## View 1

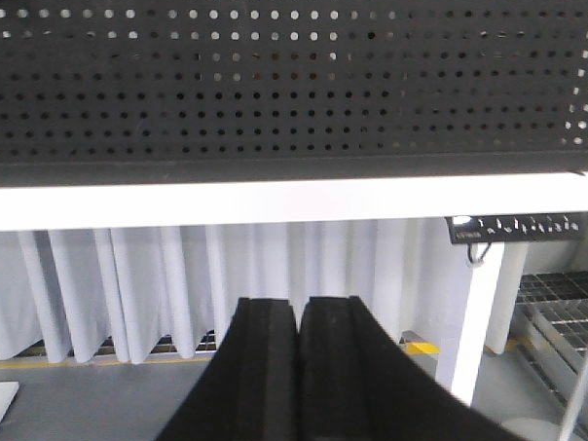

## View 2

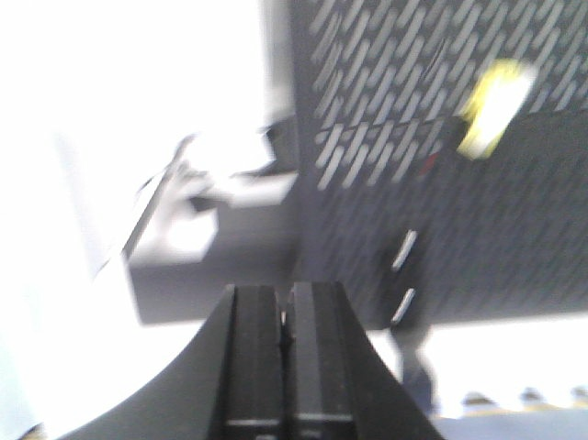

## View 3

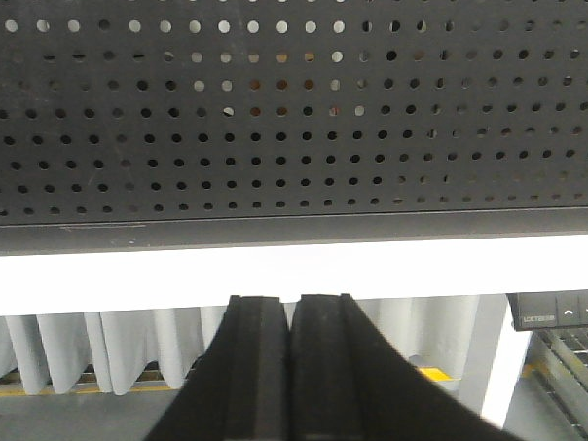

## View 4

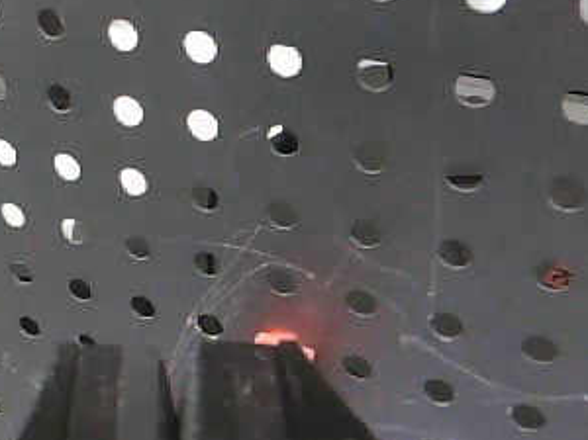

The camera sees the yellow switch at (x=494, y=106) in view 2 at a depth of 27.9 centimeters.
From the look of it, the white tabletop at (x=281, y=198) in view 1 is 44.9 centimeters from the camera.
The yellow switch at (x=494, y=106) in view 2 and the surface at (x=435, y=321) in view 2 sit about 15.9 centimeters from each other.
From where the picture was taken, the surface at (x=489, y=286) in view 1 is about 82.2 centimeters away.
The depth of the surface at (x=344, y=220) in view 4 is 18.4 centimeters.
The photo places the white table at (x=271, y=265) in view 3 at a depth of 33.2 centimeters.
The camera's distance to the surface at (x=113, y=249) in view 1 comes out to 124.1 centimeters.
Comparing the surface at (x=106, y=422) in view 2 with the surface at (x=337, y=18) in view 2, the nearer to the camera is the surface at (x=106, y=422) in view 2.
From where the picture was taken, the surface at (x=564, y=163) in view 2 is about 29.7 centimeters away.
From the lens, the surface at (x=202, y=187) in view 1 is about 44.6 centimeters away.
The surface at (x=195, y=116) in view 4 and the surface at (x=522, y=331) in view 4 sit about 7.1 centimeters from each other.
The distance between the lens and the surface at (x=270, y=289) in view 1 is 135.9 centimeters.
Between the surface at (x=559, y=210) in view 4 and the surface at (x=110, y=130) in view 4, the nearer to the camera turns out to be the surface at (x=559, y=210) in view 4.
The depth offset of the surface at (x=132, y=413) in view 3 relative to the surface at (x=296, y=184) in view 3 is 92.6 centimeters.
